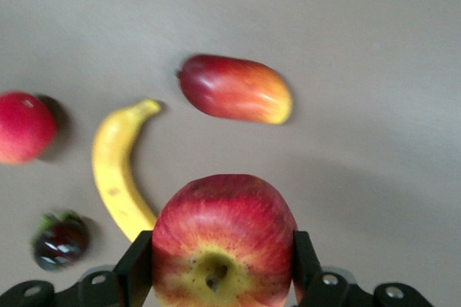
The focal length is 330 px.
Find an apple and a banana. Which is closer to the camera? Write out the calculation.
Apple: at (223, 232), depth ≈ 13.3 cm
Banana: at (116, 134), depth ≈ 36.6 cm
Compare the depths: 13.3 < 36.6
Answer: apple
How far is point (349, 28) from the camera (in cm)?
36.5
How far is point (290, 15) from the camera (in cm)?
36.7
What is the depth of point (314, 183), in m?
0.393
